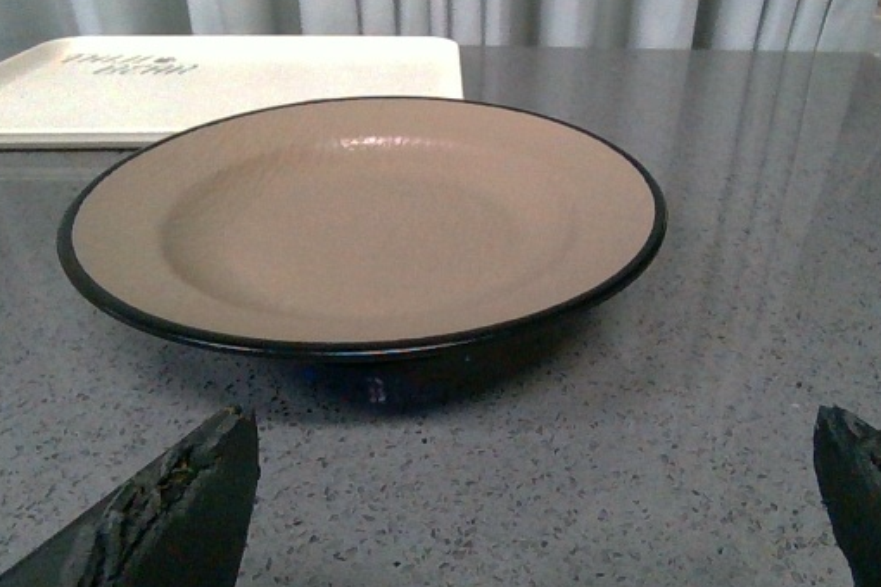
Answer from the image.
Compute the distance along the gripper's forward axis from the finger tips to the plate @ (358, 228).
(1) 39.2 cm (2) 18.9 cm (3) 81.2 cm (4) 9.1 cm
2
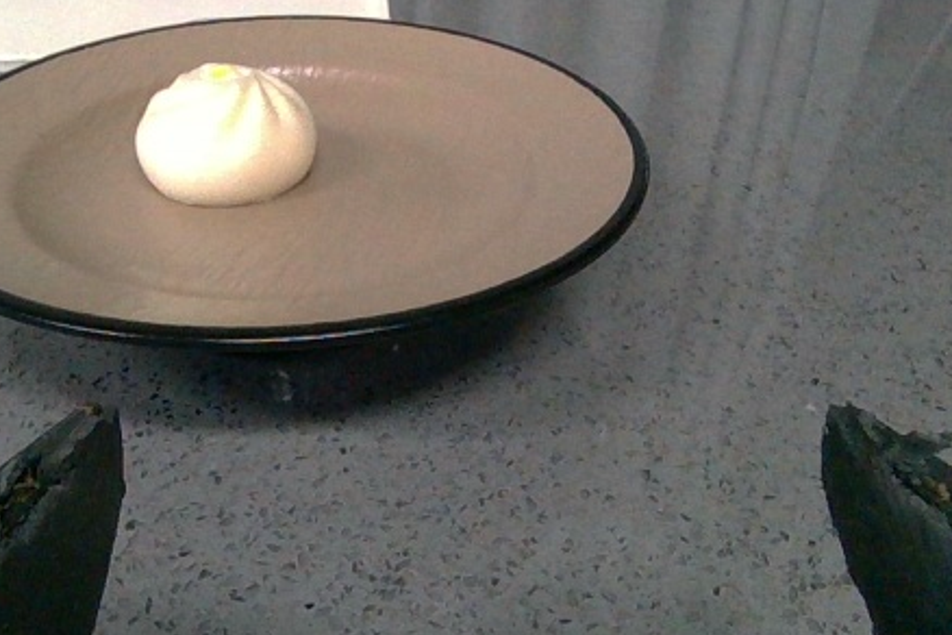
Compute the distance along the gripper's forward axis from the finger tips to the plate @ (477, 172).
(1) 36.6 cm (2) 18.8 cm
2
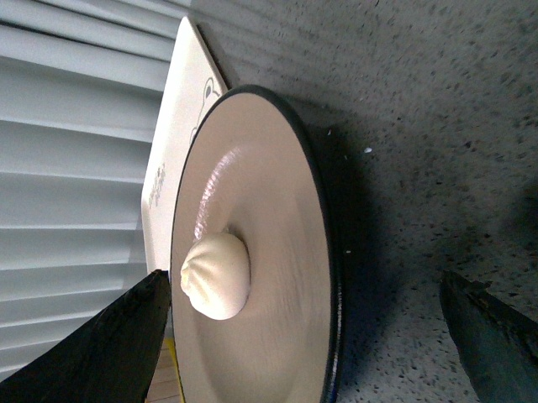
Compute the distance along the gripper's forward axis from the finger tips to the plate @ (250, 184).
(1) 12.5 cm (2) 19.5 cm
1
